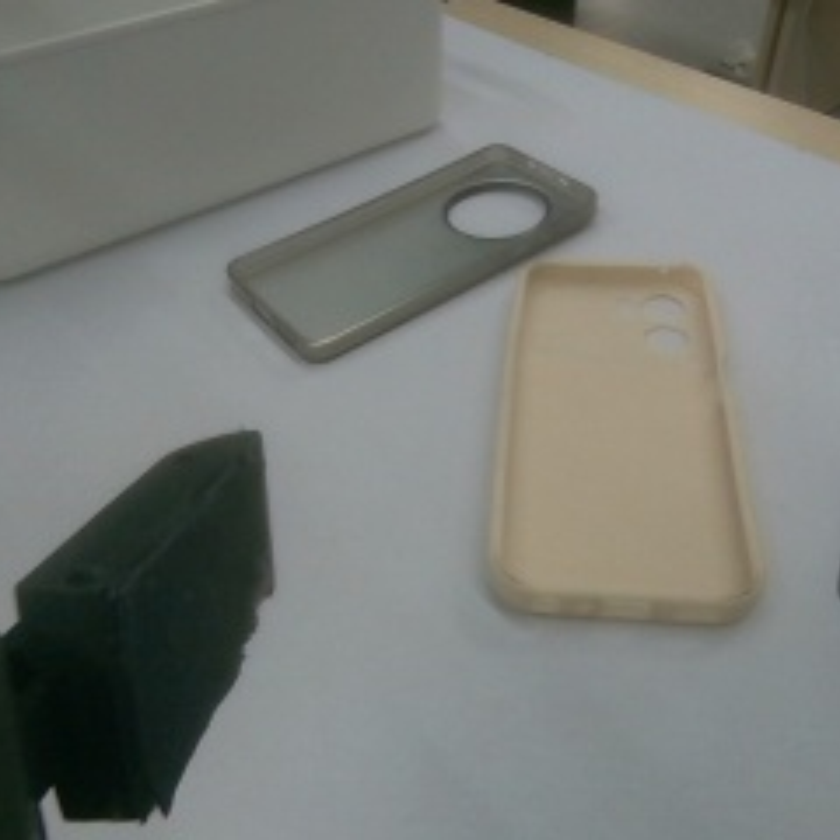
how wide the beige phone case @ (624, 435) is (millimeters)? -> ~83 mm
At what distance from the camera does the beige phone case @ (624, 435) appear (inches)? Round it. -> ~11 in
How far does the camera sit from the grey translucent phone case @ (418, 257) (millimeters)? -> ~352 mm
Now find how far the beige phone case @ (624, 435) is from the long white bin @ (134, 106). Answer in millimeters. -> ~257 mm
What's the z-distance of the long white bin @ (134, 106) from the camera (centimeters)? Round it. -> ~33 cm
